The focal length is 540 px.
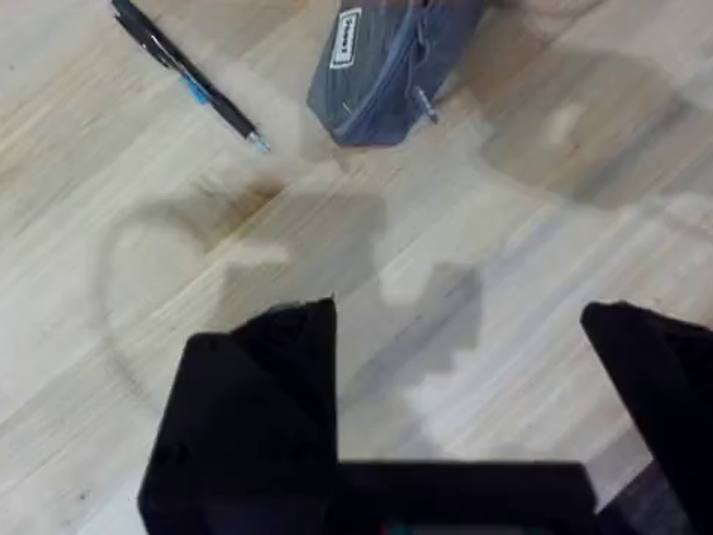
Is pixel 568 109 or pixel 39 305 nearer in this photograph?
pixel 39 305

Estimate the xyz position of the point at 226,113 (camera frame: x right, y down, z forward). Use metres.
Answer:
(-0.091, -0.107, 0.376)

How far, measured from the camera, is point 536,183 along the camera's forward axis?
426 mm

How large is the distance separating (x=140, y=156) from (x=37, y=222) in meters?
0.082

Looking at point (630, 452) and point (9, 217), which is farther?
point (630, 452)

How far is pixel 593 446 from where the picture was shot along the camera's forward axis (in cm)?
44.0

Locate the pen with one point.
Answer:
[189,73]

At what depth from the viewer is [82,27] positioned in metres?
0.365

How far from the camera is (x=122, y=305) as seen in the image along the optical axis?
1.226 ft

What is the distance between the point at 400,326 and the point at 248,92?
203 mm

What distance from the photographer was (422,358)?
1.355ft

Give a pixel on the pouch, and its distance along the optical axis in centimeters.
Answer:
[385, 67], 31.7 centimeters

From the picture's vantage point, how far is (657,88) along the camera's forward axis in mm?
442

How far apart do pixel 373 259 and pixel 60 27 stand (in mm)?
269

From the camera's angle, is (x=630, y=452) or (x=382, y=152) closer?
(x=382, y=152)

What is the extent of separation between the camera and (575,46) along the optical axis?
0.429 meters

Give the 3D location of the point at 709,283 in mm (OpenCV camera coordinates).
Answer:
(289, 13, 454)

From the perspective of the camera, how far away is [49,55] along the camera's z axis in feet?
1.187

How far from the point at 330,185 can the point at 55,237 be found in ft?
0.638
